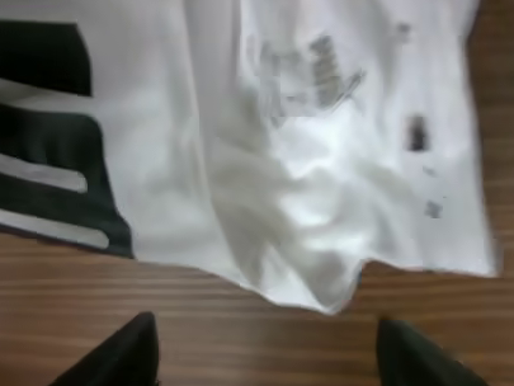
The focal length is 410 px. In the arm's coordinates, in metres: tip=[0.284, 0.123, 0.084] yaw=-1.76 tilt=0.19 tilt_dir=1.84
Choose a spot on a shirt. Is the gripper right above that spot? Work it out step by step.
Shirt: at (257, 145)
Spot straight below the gripper: (312, 172)
Offset right in the picture ≈ -0.022 m
Offset up in the picture ≈ 0.011 m
Picture right, in the arm's axes = (cos(yaw), sin(yaw)) = (cos(-1.76), sin(-1.76)) = (-0.188, -0.982)
Picture up, in the arm's axes = (-sin(yaw), cos(yaw)) = (0.982, -0.188)
Move = offset right × picture right + offset up × picture up = -0.022 × (-0.188, -0.982) + 0.011 × (0.982, -0.188) = (0.015, 0.020) m
Goal = tip + move = (0.284, 0.123) + (0.015, 0.020) = (0.299, 0.143) m
Distance to move = √(0.015² + 0.020²) = 0.025 m
Lined up (within 0.02 m)? 0.025 ≥ 0.02, so no
